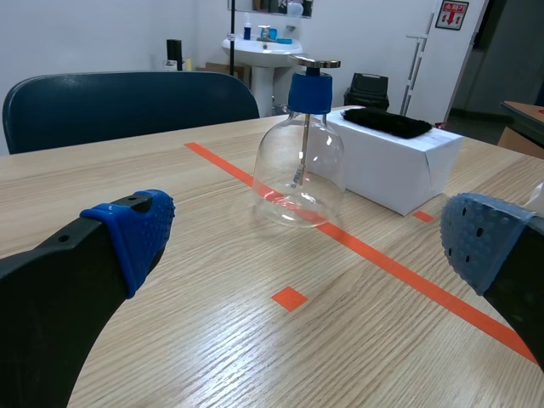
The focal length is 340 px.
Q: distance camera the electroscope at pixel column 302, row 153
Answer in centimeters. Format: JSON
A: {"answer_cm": 29.6}
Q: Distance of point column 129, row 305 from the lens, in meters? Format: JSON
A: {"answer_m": 0.241}
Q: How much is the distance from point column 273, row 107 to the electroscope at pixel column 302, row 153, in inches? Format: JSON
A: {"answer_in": 95.2}
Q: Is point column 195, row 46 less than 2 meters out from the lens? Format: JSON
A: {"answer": false}
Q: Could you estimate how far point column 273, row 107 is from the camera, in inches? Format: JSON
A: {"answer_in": 102.2}
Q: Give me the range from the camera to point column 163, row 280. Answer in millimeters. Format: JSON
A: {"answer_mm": 266}
